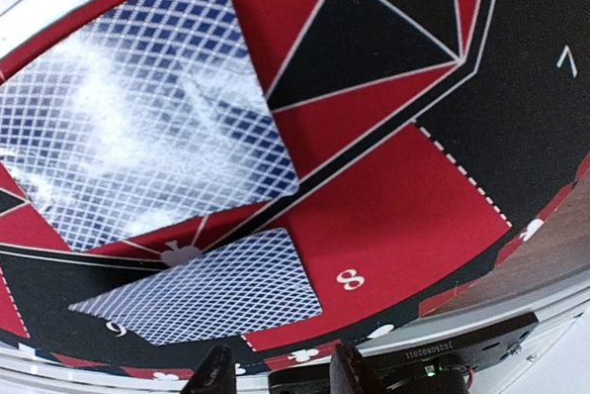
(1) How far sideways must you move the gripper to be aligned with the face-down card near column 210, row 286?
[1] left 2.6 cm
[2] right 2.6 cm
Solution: [1] left 2.6 cm
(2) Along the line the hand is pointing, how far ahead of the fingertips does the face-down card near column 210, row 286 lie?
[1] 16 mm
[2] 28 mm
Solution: [2] 28 mm
